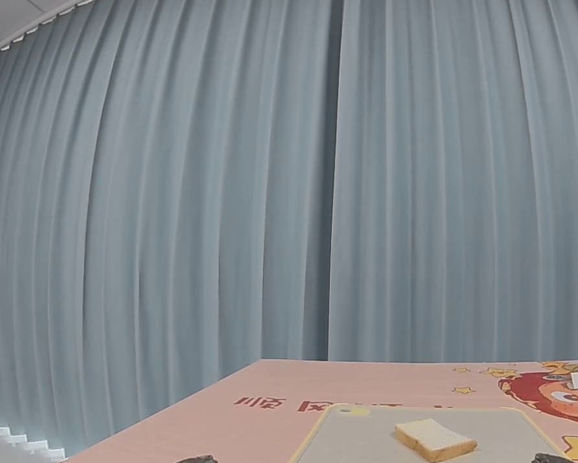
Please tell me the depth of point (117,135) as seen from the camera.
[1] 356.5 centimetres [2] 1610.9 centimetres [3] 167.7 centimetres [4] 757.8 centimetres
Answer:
[3]
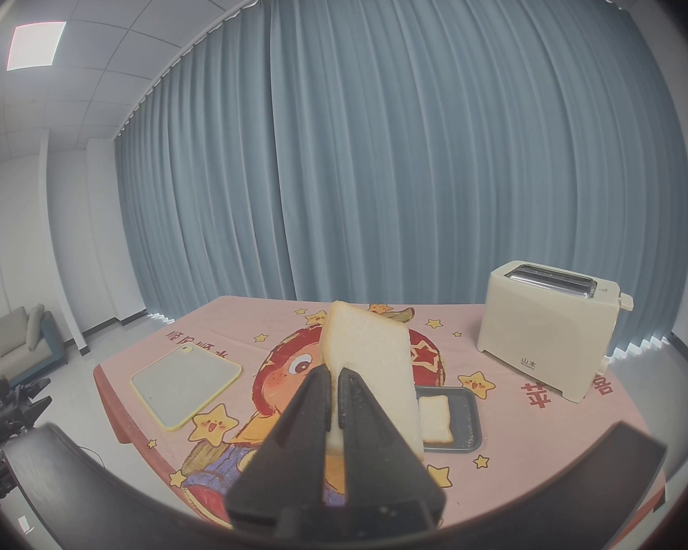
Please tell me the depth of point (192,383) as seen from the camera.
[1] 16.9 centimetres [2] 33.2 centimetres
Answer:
[2]
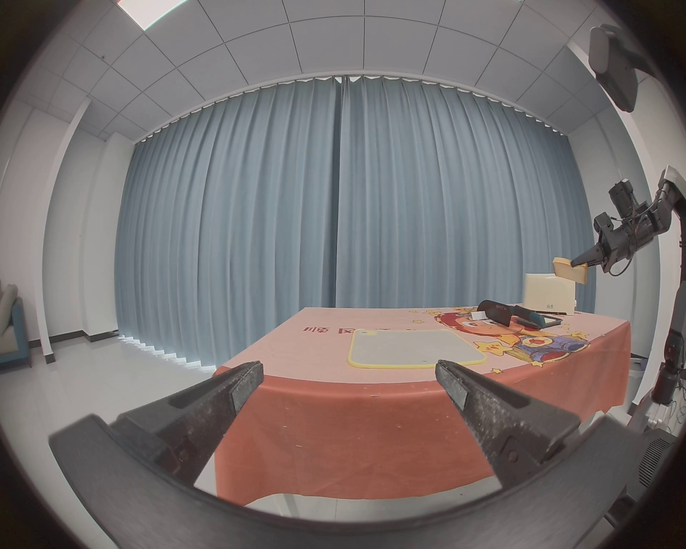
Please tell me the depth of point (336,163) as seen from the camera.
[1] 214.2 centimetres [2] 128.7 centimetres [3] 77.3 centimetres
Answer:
[2]
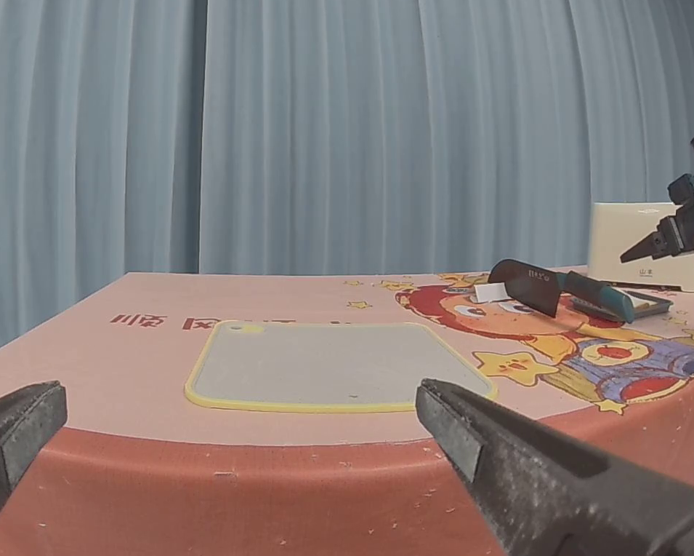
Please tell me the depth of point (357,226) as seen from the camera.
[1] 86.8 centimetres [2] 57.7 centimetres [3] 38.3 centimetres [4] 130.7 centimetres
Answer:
[4]
